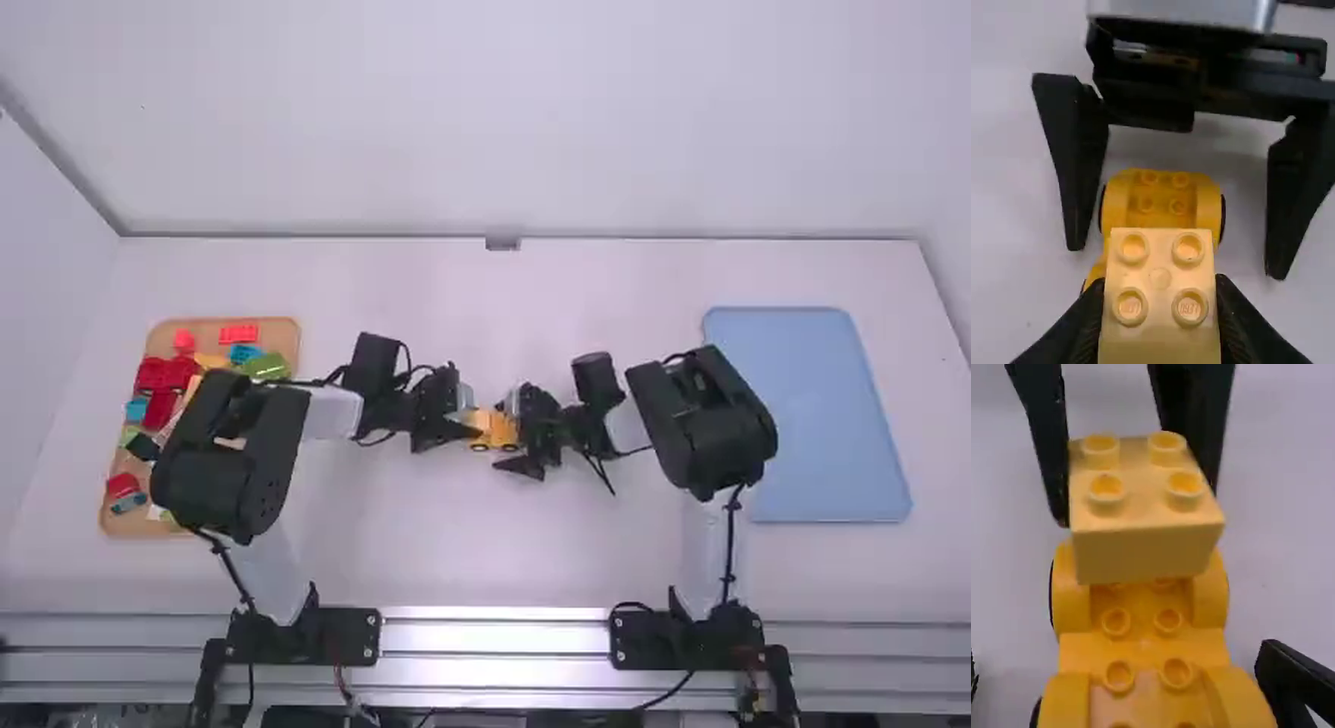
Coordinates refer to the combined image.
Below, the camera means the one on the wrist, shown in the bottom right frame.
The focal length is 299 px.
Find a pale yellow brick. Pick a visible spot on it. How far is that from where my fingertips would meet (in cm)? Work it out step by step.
Where the fingertips would meet: at (1116, 658), depth ≈ 9.5 cm
Pale yellow brick: at (1140, 507), depth ≈ 6.4 cm
Forward = object depth − fingertip depth = 6.4 − 9.5 = -3.1 cm
Right of the fingertips ≈ 0.5 cm
Down from the fingertips ≈ -4.4 cm
Total distance = √(forward² + right² + down²) = √((-3.1)² + 0.5² + (-4.4)²) = 5.4 cm
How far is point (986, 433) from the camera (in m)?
0.205
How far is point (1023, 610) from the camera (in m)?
0.122
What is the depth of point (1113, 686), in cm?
7.6
